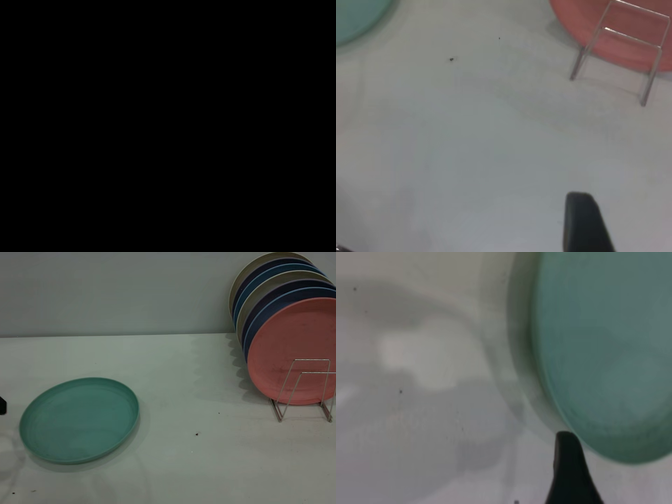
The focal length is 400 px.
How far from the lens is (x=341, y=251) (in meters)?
0.408

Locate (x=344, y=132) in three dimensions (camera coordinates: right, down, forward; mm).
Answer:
(-183, 7, 456)

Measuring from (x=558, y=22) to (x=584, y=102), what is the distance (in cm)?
11.3

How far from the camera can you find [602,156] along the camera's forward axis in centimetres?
43.6

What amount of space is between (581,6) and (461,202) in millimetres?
254

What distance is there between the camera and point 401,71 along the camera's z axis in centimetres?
48.4

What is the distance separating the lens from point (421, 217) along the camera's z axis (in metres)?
0.417

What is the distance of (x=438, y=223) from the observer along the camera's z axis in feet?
1.360

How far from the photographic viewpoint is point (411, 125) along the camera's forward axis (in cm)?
45.7

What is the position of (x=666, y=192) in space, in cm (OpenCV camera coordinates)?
(16.7, 6.8, 42.1)

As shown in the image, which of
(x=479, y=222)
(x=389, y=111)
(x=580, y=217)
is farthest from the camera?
(x=389, y=111)

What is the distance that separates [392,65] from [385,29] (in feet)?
0.179

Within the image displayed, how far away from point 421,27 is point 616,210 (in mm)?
319

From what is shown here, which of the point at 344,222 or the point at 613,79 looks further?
the point at 613,79

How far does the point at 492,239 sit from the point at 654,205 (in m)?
0.168

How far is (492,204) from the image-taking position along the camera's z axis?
420 millimetres

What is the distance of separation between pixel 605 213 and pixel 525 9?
26.7 cm

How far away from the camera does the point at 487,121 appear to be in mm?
456

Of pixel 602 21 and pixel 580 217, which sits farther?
pixel 602 21

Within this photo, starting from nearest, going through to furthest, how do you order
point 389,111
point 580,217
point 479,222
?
point 580,217 < point 479,222 < point 389,111

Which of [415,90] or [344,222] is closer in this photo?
[344,222]

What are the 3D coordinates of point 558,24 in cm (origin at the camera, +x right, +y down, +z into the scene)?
(6.7, -12.7, 50.1)

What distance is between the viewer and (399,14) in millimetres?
515
